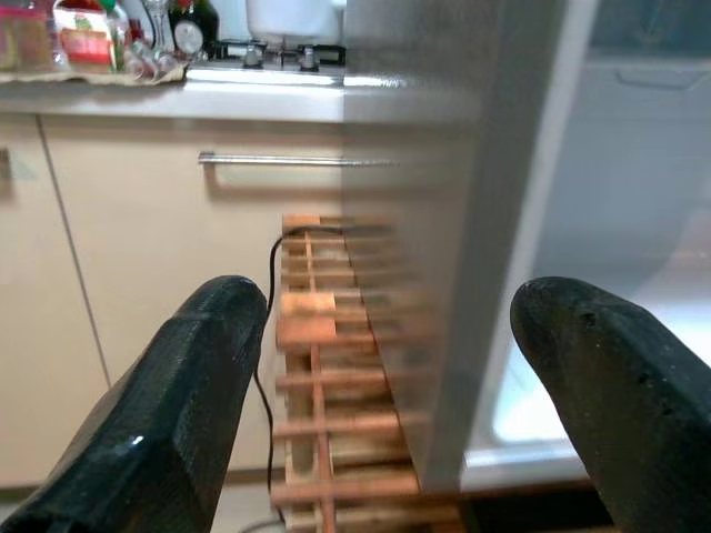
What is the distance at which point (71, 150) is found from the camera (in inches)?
23.03

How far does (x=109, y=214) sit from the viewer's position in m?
0.628

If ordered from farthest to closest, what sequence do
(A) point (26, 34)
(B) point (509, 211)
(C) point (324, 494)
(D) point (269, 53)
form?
(D) point (269, 53)
(A) point (26, 34)
(C) point (324, 494)
(B) point (509, 211)

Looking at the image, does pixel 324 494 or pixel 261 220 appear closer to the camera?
pixel 324 494

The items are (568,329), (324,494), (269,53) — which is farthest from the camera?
(269,53)

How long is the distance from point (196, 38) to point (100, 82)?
0.429m

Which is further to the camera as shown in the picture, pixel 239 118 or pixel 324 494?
pixel 239 118

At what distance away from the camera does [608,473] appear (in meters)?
0.075

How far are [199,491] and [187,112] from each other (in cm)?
58.1

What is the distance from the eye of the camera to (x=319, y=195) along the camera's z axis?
25.12 inches

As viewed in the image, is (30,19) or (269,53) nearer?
(30,19)

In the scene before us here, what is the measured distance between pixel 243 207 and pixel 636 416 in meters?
0.614

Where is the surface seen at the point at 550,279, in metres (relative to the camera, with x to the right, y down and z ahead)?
(0.042, 0.003, 0.095)

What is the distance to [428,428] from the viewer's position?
25.9 centimetres

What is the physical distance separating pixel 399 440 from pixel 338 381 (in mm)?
71

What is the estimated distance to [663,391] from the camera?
0.062 meters

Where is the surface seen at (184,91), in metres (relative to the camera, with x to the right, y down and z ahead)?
(-0.207, -0.213, 0.560)

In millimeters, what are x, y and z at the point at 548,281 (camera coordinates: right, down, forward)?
(41, 4, 95)

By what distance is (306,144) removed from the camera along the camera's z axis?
608 mm

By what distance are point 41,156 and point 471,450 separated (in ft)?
2.031

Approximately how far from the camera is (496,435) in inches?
10.62

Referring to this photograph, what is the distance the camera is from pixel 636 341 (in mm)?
67

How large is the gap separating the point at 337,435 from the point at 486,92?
24.9 cm
